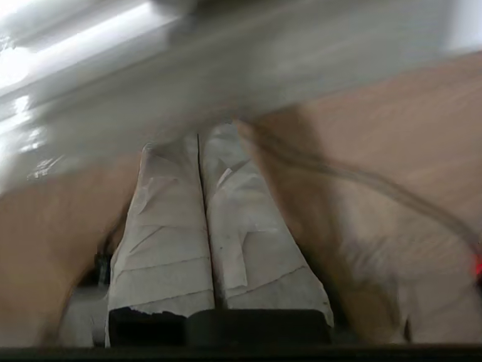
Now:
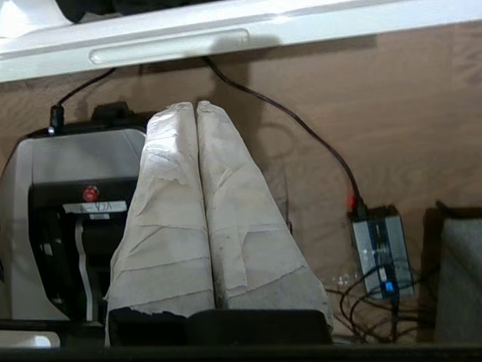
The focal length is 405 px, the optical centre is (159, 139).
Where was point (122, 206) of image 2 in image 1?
hidden
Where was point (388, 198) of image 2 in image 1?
out of view
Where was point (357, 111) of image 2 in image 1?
[476, 168]
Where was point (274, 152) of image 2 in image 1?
[367, 225]
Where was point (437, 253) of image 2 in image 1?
out of view
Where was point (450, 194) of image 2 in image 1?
out of view
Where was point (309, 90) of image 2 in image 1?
[405, 151]
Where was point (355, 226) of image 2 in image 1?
out of view
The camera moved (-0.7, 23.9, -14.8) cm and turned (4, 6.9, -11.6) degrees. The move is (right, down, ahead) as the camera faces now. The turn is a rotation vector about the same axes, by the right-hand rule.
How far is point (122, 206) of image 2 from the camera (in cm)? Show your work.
In image 1: hidden, so can't triangulate
Depth ≈ 74.8 cm
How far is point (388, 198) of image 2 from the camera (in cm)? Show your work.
In image 1: out of view, so can't triangulate
Depth ≈ 86.9 cm
